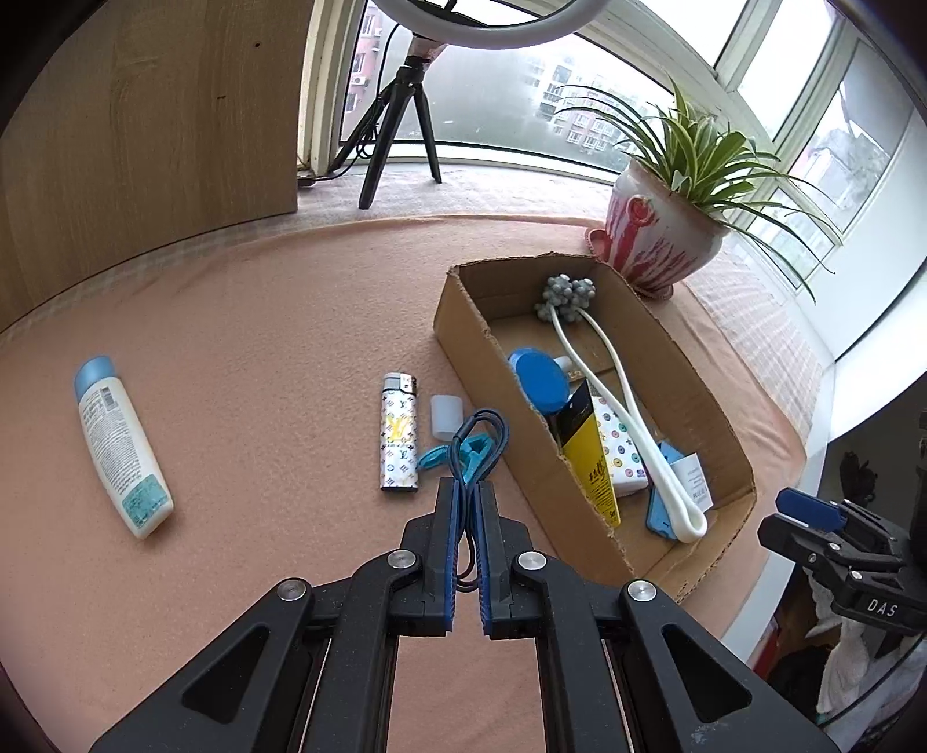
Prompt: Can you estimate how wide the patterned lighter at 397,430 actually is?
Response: 0.022 m

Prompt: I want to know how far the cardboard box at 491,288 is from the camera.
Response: 0.275 m

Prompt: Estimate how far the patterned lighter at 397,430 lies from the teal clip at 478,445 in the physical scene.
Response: 0.054 m

